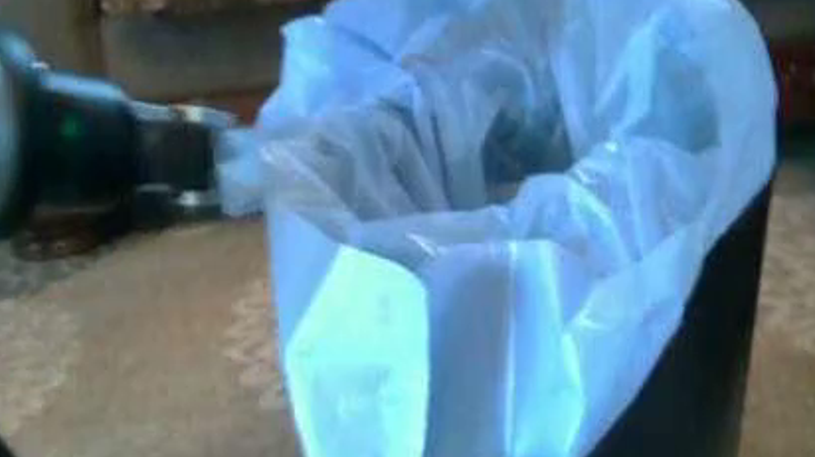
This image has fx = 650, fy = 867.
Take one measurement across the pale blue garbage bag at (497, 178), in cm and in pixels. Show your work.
Physical span ≈ 19.9 cm
Edge pixels: (270, 227), (771, 120)
Apparent span = √((771 − 270)² + (227 − 120)²) = 512 px
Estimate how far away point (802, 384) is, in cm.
60.1
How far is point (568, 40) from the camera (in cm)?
35.8
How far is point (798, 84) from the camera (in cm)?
88.0
